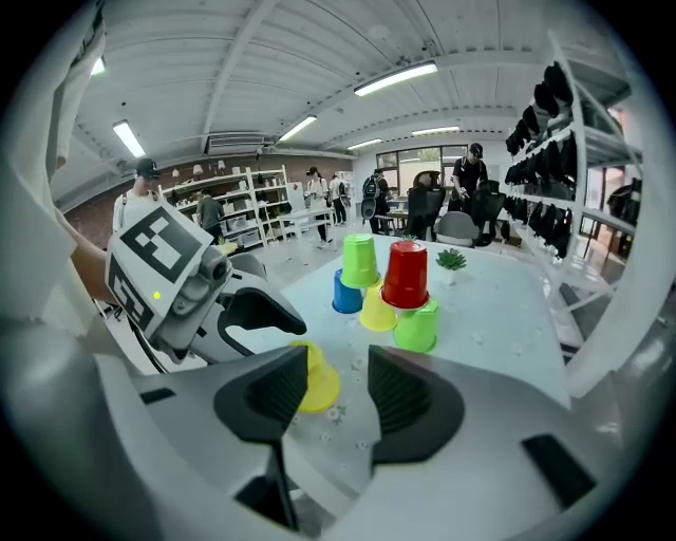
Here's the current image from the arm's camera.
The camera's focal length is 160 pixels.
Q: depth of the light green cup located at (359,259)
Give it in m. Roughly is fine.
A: Roughly 0.24 m
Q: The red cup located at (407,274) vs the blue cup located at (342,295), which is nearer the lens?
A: The red cup
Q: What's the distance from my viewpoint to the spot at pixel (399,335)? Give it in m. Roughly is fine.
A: Roughly 0.23 m
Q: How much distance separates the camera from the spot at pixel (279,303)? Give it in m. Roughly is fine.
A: Roughly 0.18 m
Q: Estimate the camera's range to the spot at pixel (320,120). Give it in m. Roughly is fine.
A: Roughly 2.95 m
